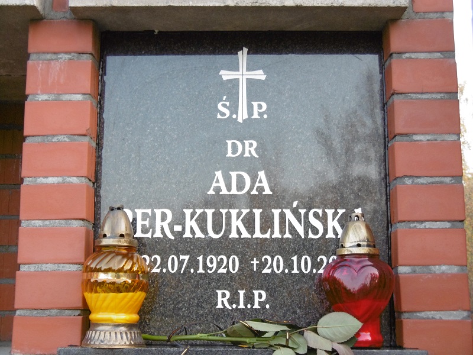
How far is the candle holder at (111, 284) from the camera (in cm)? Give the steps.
Edge pixels: (114, 206), (114, 347)
Actual span ≈ 24.7 cm
Span in pixels = 347 - 206 = 141 px
Focal length ≈ 810 px
Depth = focal length × actual span / span in pixels = 810 × 24.7 / 141 = 141.9 cm
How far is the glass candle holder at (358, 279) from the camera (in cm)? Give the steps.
Edge pixels: (355, 212), (378, 347)
Actual span ≈ 24.0 cm
Span in pixels = √((378 - 355)² + (347 - 212)²) = 137 px
Depth = focal length × actual span / span in pixels = 810 × 24.0 / 137 = 141.9 cm
